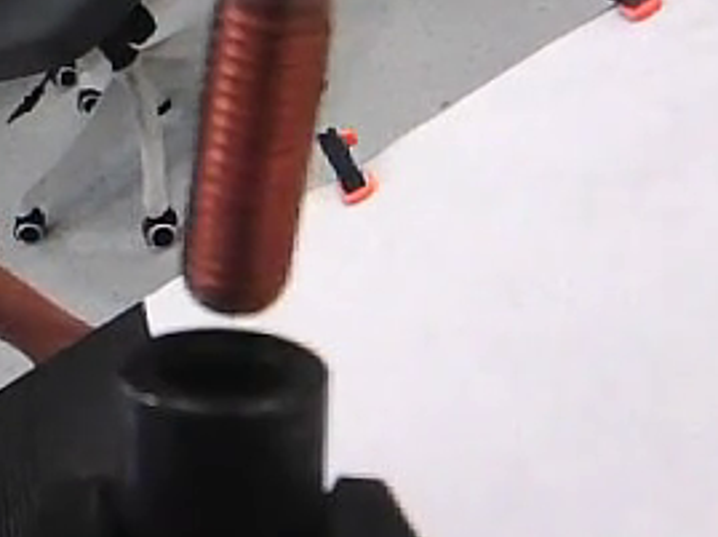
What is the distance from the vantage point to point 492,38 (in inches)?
82.27

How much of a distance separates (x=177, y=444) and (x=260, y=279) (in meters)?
0.016

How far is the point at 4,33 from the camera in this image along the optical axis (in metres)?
2.017

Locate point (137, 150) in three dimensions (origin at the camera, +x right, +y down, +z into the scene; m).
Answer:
(-0.412, -0.218, 2.419)

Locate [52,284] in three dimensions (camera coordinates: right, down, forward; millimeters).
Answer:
(-539, 30, 2279)

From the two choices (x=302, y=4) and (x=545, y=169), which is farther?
(x=545, y=169)

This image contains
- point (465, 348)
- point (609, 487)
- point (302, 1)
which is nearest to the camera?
point (302, 1)

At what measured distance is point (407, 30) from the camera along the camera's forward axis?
223.8 cm

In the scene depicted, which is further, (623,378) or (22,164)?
(22,164)

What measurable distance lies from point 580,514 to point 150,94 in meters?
2.007

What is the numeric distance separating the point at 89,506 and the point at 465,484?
16.59 inches

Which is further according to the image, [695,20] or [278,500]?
[695,20]

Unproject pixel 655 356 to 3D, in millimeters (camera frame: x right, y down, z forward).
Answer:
(111, 32, 518)

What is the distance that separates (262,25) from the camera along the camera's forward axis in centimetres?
9.7

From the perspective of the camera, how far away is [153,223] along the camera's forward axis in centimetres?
218.1

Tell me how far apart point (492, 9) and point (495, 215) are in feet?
5.206

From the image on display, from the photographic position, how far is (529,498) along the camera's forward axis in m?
0.502

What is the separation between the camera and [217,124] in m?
0.102

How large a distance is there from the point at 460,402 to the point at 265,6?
46.4 centimetres

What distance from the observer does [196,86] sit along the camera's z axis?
2.422 m

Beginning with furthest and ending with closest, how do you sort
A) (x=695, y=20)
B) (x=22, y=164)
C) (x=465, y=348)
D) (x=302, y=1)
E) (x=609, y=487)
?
(x=22, y=164) → (x=695, y=20) → (x=465, y=348) → (x=609, y=487) → (x=302, y=1)

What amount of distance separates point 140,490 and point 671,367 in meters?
0.428

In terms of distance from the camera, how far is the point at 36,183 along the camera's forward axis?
248.6 centimetres
